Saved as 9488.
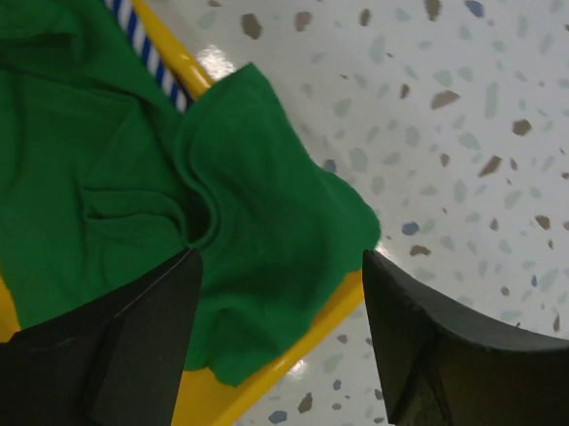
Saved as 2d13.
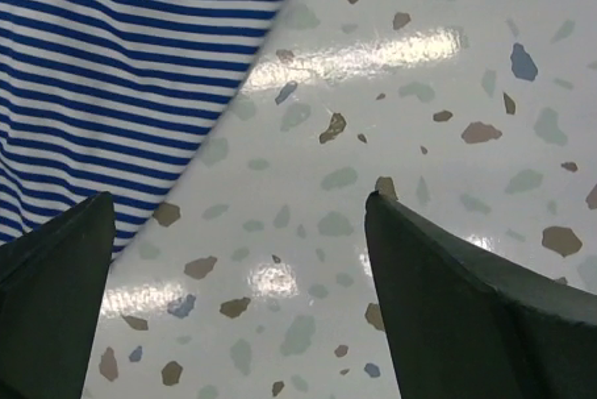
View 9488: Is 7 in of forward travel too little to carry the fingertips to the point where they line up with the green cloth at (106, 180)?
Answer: No.
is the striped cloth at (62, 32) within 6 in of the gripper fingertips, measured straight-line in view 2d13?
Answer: No.
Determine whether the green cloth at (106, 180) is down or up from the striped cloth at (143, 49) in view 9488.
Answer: Down.
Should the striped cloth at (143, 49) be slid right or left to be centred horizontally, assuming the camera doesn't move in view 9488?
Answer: Right.
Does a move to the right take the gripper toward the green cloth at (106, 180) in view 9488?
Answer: No.
